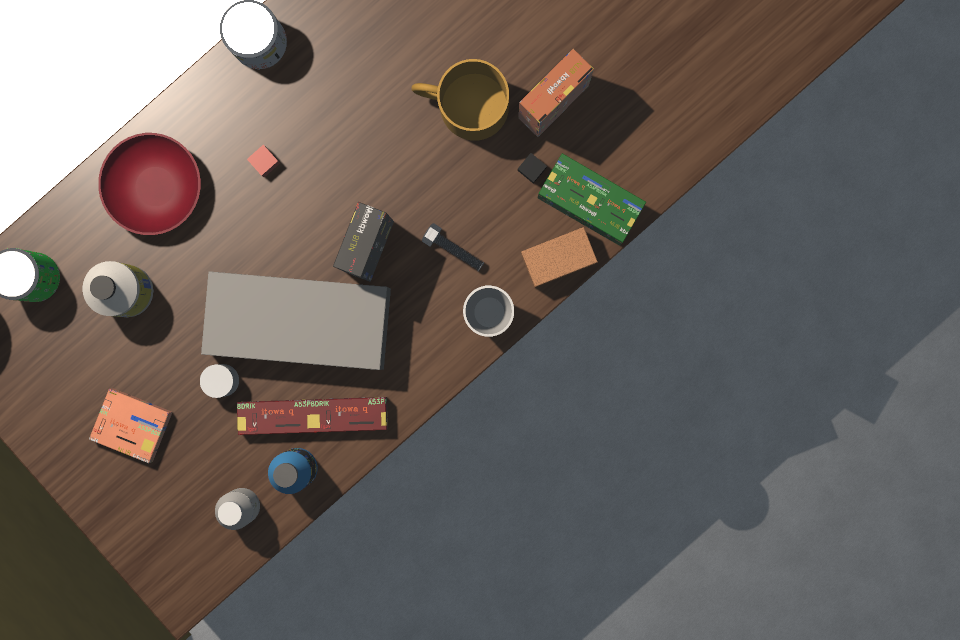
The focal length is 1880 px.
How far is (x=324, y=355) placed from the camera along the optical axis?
7.943 ft

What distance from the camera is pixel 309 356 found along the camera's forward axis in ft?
7.94

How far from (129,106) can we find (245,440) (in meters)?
1.05

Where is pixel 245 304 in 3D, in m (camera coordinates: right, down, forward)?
(-0.301, -0.020, 2.423)

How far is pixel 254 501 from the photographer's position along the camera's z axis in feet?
8.07

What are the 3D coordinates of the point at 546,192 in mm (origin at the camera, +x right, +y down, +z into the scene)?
(85, -164, 2423)

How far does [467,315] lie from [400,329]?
12.5 centimetres

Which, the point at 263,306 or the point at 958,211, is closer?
the point at 263,306

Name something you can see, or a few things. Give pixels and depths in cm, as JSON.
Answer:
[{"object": "cup", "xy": [488, 311], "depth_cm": 249.6}, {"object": "bottle", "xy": [237, 508], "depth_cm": 238.9}]

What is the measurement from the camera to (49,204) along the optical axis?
8.234ft

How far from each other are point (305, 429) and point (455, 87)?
0.49 metres

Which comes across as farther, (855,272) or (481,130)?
(855,272)

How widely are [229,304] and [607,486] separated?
1103 mm

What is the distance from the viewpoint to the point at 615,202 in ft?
7.95

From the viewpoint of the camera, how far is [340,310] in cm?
242.1

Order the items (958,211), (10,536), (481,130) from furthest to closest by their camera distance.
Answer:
1. (958,211)
2. (10,536)
3. (481,130)

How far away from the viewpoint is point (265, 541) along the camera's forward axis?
2.50m

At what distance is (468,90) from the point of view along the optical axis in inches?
98.44
